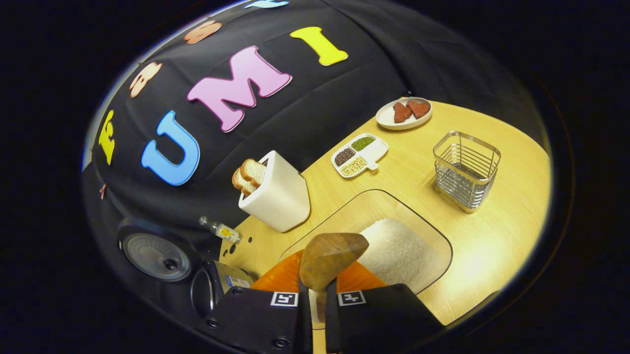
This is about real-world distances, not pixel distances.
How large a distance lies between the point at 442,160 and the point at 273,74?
2.094 feet

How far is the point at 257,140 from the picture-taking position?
0.577m

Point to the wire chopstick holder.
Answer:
(465, 167)

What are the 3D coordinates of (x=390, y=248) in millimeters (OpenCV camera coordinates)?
(112, 116, 199)

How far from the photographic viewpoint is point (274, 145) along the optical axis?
609mm

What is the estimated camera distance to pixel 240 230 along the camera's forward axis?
0.620 meters

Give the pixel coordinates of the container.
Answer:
(433,246)

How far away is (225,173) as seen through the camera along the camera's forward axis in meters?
0.589

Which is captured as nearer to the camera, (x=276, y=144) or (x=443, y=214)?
(x=443, y=214)

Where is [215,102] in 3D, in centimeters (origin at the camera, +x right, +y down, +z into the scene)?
(-39.4, -34.9, 44.9)

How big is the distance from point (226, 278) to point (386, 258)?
0.295 m

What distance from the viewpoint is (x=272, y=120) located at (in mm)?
561

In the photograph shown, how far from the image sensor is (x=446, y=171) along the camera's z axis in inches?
6.71

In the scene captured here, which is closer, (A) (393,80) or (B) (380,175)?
(B) (380,175)

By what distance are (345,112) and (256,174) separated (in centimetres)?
50.0

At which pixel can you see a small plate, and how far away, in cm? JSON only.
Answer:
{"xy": [404, 114], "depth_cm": 41.1}

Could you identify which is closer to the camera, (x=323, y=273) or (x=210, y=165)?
(x=323, y=273)

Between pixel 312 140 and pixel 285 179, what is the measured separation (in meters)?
0.320

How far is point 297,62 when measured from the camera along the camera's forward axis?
470mm

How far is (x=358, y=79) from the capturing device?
0.573 meters
